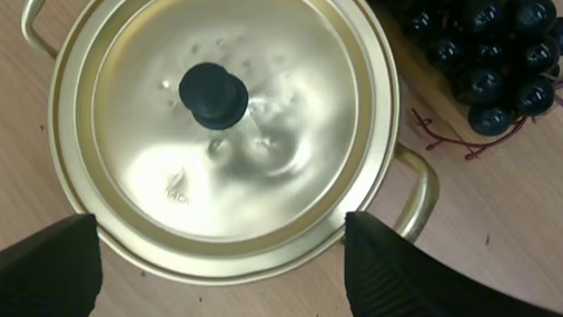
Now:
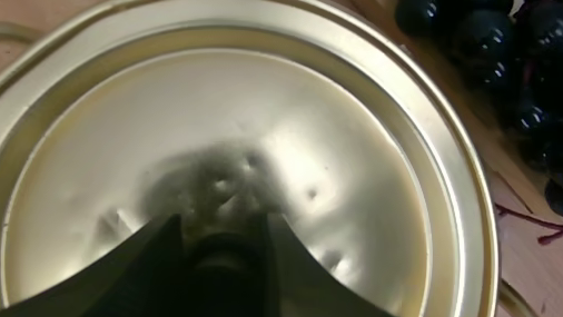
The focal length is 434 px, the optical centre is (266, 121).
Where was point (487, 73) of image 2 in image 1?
[417, 22]
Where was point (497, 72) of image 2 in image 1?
[424, 21]
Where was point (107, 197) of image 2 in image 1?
[137, 76]
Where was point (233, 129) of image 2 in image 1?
[224, 37]
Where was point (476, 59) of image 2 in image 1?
[405, 7]
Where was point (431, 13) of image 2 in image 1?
out of view
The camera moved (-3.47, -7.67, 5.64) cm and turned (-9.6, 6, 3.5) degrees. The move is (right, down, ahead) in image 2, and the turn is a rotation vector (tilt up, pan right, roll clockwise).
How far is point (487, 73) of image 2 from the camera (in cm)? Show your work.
Match in image 1: (417, 22)
Lens distortion: small
Corrected for the turn = (417, 22) rotated by (9.6, -6, -3.5) degrees = (366, -62)
Shift in y = -62 − 73 = -135 px
Pixels from centre = -62 − 121 = -183 px
Depth = (focal length × move down − pixels from centre × move ahead) / shift = (434 × (-7.67) − (-183) × 5.64) / (-135) = (-3328.78 − (-1032.12)) / (-135) = -2296.66 / (-135) = 17.0 cm
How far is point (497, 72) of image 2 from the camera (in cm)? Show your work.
Match in image 1: (424, 21)
Lens distortion: small
Corrected for the turn = (424, 21) rotated by (9.6, -6, -3.5) degrees = (373, -63)
Shift in y = -63 − 72 = -135 px
Pixels from centre = -63 − 121 = -184 px
Depth = (focal length × move down − pixels from centre × move ahead) / shift = (434 × (-7.67) − (-184) × 5.64) / (-135) = (-3328.78 − (-1037.76)) / (-135) = -2291.02 / (-135) = 17.0 cm
